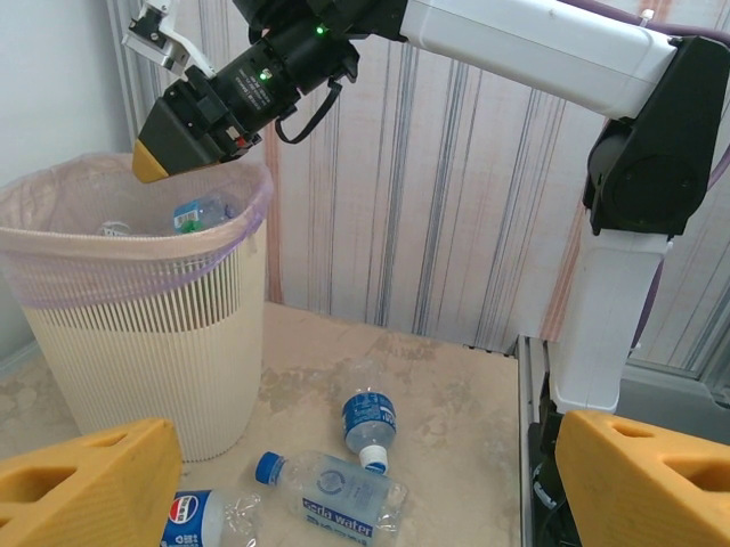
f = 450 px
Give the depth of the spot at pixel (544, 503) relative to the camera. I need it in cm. 48.8 cm.
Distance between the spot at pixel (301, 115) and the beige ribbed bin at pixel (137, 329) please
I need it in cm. 46.0 cm.
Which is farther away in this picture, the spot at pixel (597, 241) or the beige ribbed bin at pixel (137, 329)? The beige ribbed bin at pixel (137, 329).
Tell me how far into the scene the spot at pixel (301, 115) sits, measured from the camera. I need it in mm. 731 mm.
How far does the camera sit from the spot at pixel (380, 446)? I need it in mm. 505 mm.
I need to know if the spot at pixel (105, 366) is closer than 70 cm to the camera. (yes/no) Yes.
